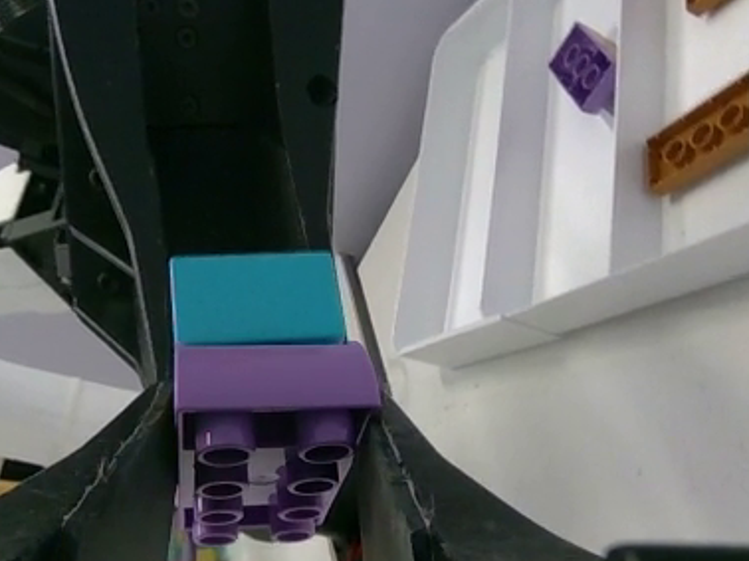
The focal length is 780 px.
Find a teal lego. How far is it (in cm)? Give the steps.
Location: (254, 306)
Edges: (173, 300), (339, 297)
Size in the image = √((339 − 173)² + (300 − 297)²) = 166 px
Physical size ≈ 3.0 cm
Distance from the camera = focal length × physical size / size in the image = 780 × 3.0 / 166 = 14.1 cm
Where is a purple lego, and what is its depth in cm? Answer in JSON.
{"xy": [585, 66], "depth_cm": 45.3}
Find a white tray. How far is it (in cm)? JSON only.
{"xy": [524, 310], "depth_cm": 41.5}
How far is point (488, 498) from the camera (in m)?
0.09
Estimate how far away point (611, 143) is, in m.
0.44
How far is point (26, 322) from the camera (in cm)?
81.4
